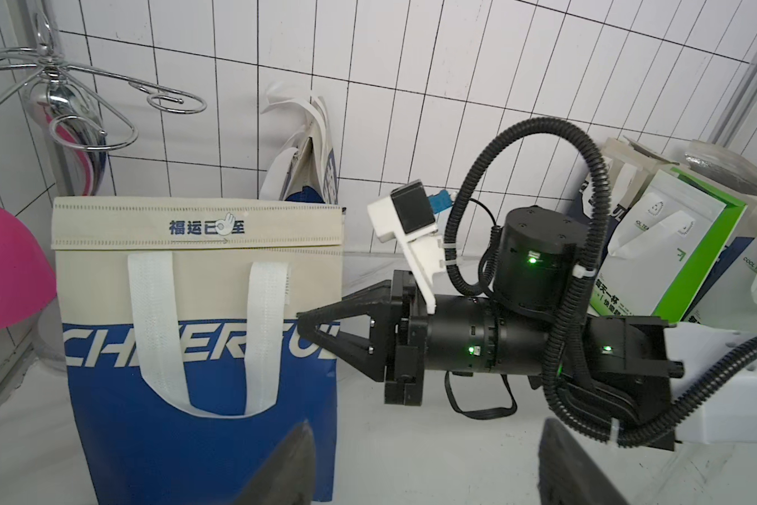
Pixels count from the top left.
Counting only the direction the gripper points, the takeout bag seen at <187, 280> is ahead of the jaw tips by 16.8 cm.
Measured along the approach axis, the fingertips are short of the white handle seen at <150, 271> by 16.4 cm.
